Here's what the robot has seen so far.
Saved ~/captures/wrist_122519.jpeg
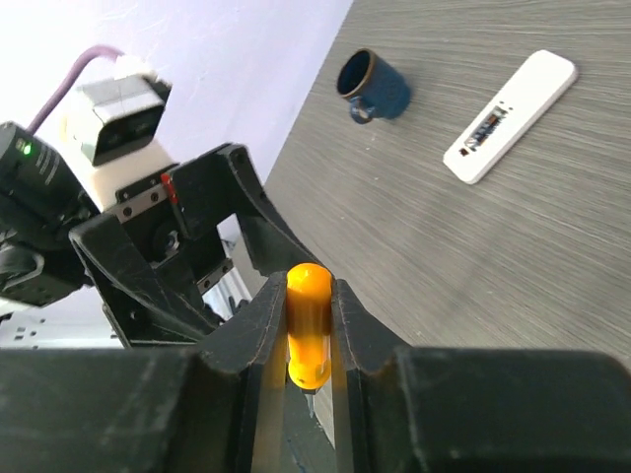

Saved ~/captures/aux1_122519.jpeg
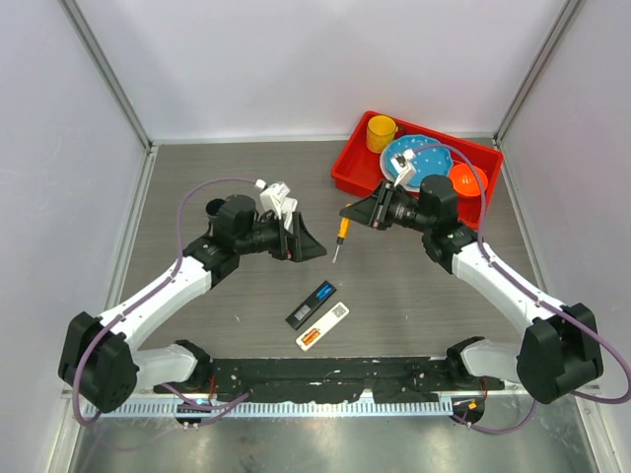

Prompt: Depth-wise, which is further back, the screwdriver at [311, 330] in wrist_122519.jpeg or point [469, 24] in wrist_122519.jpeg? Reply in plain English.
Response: Probably point [469, 24] in wrist_122519.jpeg.

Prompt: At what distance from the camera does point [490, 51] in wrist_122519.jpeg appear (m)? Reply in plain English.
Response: About 0.410 m.

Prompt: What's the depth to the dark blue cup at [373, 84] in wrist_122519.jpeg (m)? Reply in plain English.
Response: Maybe 0.448 m.

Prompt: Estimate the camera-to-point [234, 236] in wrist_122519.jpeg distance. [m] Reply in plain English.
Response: Approximately 0.832 m.

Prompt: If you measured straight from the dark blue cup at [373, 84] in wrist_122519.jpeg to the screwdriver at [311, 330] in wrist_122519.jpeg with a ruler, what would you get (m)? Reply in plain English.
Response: Somewhere around 0.381 m.

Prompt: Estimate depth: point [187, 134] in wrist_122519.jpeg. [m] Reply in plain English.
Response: Around 0.712 m.

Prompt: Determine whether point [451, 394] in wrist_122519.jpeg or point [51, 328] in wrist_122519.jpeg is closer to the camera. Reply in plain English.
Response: It's point [451, 394] in wrist_122519.jpeg.

